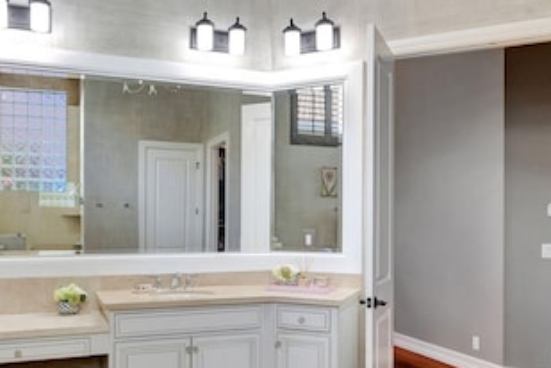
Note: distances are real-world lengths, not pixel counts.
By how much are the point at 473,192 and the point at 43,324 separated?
3.68 meters

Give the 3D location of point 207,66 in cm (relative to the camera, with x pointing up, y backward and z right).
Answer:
(78, -369, -47)

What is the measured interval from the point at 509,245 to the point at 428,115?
1.47 meters

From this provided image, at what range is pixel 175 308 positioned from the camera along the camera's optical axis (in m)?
2.97

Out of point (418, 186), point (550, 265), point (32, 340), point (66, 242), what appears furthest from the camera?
point (418, 186)

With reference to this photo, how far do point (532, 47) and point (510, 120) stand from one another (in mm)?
604

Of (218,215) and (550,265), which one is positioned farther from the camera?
(550,265)

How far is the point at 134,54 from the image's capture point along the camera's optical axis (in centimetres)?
350

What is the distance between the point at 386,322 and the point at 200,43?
6.99 feet

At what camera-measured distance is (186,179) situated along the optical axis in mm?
3596

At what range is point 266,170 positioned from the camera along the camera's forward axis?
3789mm

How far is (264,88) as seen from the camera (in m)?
3.83

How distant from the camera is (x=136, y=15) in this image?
3517 mm

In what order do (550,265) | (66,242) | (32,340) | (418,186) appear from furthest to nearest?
(418,186) → (550,265) → (66,242) → (32,340)

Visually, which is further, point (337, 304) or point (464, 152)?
point (464, 152)

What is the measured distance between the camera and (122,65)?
11.3 feet

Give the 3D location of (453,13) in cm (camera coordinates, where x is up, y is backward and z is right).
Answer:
(102, -340, 106)

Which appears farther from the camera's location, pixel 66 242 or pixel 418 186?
pixel 418 186

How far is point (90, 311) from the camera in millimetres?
3206

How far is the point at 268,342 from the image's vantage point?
10.4 ft

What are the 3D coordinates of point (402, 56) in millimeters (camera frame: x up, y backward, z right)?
(796, -3521, 786)

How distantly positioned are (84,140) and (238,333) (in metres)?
1.52

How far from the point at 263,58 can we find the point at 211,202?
1.09 meters
